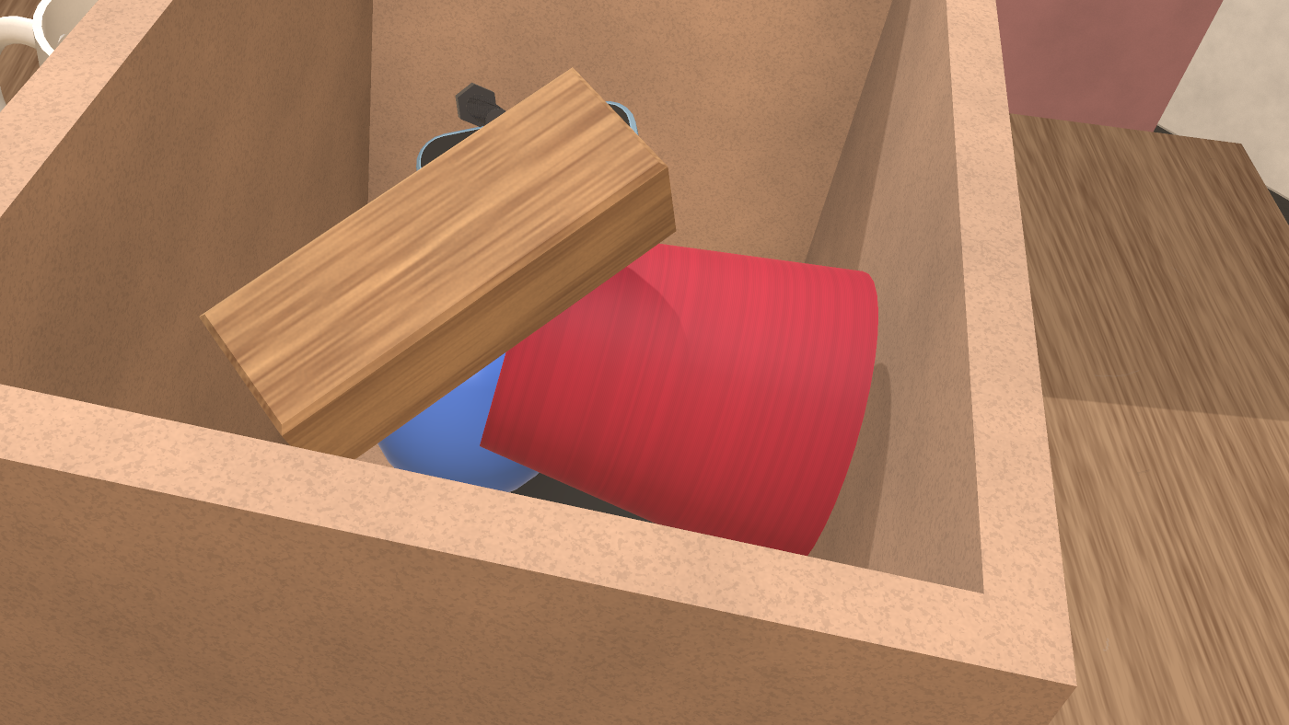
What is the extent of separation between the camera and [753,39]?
450 mm

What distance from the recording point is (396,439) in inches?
14.02

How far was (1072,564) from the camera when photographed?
506 mm

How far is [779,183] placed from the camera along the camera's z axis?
0.489 m

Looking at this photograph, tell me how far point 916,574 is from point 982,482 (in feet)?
0.108

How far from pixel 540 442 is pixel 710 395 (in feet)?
0.137

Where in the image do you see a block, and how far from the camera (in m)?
(446,270), 0.271 m

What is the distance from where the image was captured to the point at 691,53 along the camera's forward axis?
17.98 inches

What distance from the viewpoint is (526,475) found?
14.42 inches

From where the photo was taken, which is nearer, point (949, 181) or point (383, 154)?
point (949, 181)

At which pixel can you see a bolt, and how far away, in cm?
(477, 105), 41.9 cm

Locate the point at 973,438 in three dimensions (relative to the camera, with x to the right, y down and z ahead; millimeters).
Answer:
(57, 13, 230)

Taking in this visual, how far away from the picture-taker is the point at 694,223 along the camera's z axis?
50.7 centimetres

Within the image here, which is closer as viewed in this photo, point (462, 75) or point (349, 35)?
point (349, 35)

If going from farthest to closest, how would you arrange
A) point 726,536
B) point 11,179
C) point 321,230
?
1. point 321,230
2. point 726,536
3. point 11,179

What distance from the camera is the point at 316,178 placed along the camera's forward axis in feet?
1.425

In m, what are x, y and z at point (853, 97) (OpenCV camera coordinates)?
(0.073, -0.093, 0.460)

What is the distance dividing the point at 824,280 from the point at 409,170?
0.241 metres

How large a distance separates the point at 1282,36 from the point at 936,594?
1389 millimetres
